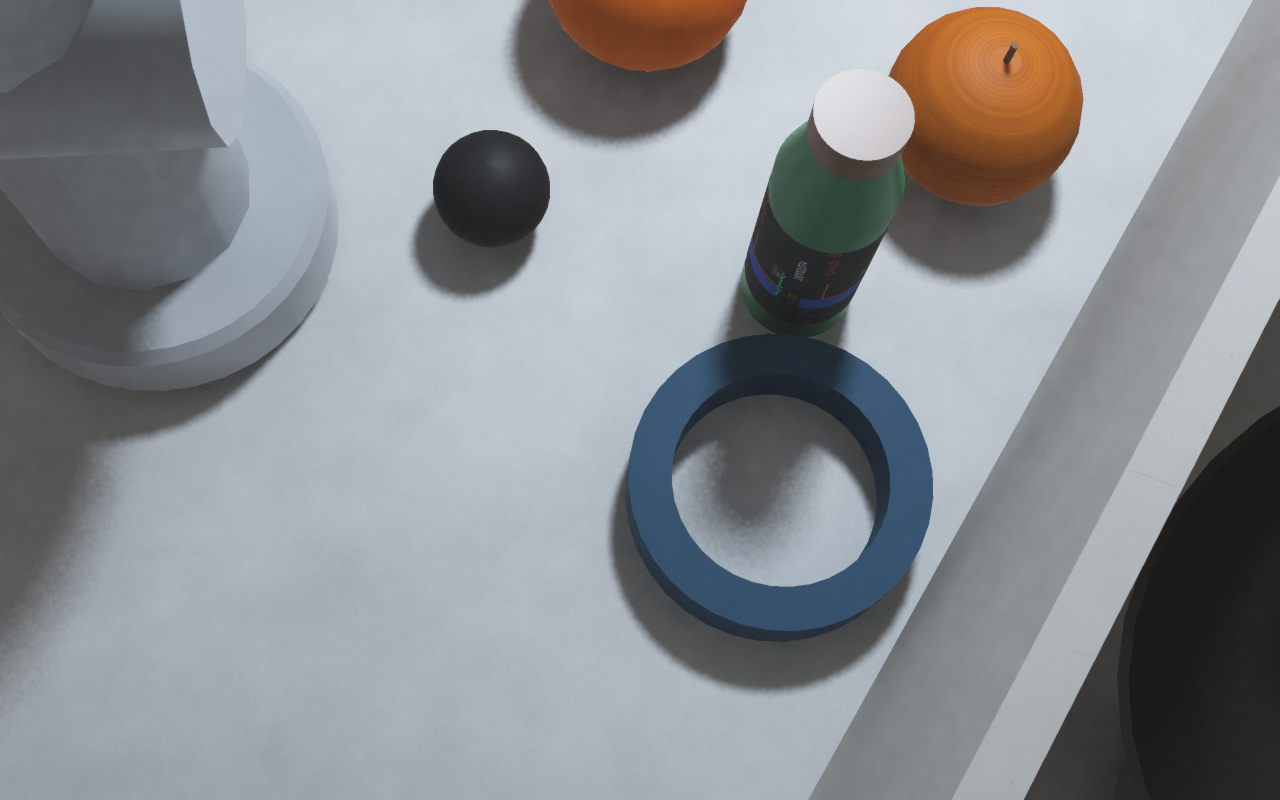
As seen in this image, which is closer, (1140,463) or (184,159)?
(1140,463)

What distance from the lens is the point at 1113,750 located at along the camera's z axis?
51.9 centimetres

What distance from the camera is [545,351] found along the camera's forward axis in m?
0.555

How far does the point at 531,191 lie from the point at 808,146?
12.0 centimetres

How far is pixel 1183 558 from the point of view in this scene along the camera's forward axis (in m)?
0.421

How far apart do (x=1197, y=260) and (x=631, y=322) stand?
0.228 meters

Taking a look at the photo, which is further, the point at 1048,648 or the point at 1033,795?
the point at 1033,795

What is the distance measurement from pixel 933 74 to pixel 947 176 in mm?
37

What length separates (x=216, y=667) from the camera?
1.689 feet

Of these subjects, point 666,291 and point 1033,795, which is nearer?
point 1033,795

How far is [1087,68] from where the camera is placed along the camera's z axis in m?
0.603

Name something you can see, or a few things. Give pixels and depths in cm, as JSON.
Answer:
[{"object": "ball", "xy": [491, 188], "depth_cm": 52.9}]

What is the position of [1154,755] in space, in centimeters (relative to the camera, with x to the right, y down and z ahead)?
(14.5, 10.0, 42.3)

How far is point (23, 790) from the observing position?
0.499m

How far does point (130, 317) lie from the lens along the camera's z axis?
0.514 metres

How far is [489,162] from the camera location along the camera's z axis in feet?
1.739

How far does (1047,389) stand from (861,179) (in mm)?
127

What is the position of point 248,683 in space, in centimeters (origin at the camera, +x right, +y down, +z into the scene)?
(-13.3, 9.7, 51.4)
